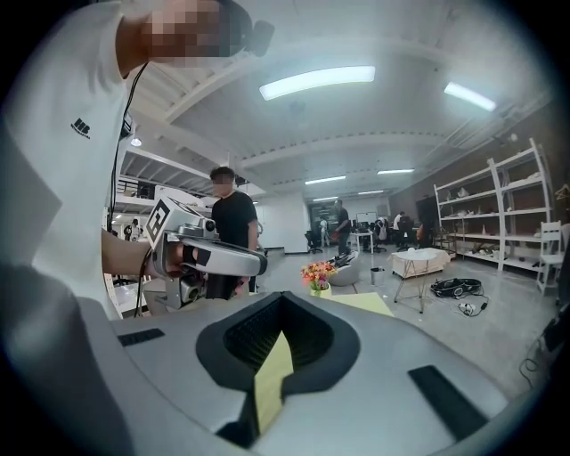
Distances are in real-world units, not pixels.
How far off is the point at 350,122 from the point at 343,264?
2.693 m

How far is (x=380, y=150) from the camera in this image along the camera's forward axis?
8.993ft

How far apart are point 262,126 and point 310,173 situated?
8.321 feet

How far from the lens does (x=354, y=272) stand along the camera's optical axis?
89.36 inches

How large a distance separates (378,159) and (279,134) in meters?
2.967

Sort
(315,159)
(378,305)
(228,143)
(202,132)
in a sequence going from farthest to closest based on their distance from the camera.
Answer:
(315,159), (228,143), (202,132), (378,305)

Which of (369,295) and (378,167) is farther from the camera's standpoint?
(378,167)

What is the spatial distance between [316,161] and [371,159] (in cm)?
165.6

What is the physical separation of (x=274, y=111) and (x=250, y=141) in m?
0.889

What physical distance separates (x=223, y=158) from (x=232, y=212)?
235.5 centimetres

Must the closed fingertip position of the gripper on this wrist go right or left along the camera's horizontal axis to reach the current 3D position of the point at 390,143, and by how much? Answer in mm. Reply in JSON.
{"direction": "right", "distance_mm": 2435}

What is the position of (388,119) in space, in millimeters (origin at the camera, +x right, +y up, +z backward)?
(1975, 1982, -1708)

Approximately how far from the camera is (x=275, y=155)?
2902 millimetres

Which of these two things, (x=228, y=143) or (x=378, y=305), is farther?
(x=228, y=143)

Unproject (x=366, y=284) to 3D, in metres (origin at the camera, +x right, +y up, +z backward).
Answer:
(1.579, -1.106, -2.172)

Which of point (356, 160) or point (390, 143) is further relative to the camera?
point (356, 160)

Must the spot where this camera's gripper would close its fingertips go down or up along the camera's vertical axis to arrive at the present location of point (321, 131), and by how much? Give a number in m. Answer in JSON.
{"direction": "up", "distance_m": 1.926}

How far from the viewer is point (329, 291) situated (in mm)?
524

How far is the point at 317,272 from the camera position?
0.502 metres

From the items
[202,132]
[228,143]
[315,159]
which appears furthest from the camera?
[315,159]

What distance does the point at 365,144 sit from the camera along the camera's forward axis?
2364 millimetres

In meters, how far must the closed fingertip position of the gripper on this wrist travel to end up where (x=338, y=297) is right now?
0.610

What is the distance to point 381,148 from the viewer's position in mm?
2619

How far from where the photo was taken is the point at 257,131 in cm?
220.9

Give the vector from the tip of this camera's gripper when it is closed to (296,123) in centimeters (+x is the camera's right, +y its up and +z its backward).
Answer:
(24.7, 190.0, -195.3)

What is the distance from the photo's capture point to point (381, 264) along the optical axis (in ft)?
9.893

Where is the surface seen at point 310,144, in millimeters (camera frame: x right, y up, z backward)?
(606, 1787, -2650)
